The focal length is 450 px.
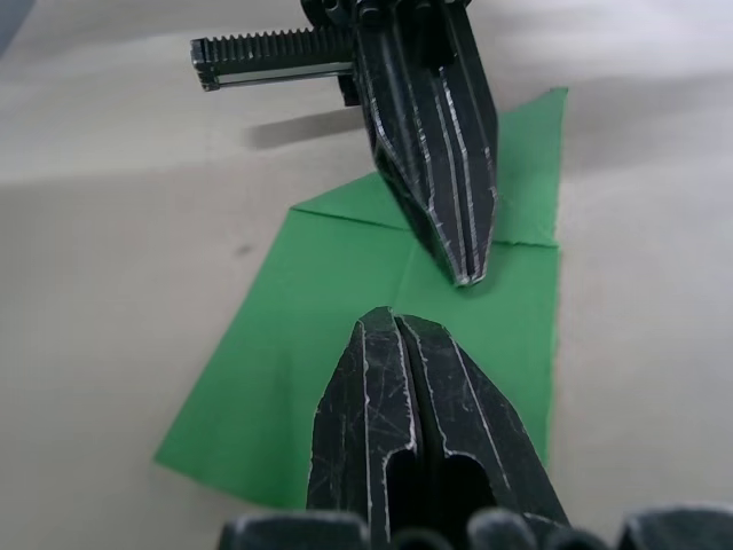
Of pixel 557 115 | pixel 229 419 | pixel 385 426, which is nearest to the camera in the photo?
pixel 385 426

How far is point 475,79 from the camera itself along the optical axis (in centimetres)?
11.3

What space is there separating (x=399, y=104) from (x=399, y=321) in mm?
54

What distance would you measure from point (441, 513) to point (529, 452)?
0.015m

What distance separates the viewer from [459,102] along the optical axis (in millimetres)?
112

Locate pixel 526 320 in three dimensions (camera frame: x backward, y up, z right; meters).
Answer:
(-0.105, -0.011, 0.037)

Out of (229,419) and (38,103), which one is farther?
(38,103)

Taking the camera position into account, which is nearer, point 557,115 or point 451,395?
point 451,395

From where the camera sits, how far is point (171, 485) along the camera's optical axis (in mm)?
88

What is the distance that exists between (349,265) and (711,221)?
95 millimetres

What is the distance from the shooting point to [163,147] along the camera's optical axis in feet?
0.482

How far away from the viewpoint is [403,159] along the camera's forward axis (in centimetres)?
11.0

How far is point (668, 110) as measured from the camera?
0.143 meters

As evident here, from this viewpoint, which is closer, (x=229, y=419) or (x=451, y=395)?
(x=451, y=395)

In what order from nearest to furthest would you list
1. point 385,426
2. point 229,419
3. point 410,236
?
point 385,426
point 229,419
point 410,236

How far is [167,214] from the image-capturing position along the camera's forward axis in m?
0.129

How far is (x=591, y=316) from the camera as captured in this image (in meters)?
0.104

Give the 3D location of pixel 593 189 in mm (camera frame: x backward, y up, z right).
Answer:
(-127, 23, 64)

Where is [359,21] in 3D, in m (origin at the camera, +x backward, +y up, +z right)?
(-0.116, 0.065, -0.002)

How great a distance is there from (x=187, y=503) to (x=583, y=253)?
0.348 ft

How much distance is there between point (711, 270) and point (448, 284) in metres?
0.063

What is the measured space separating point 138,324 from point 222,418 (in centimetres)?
3.4

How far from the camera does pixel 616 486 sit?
0.083 m
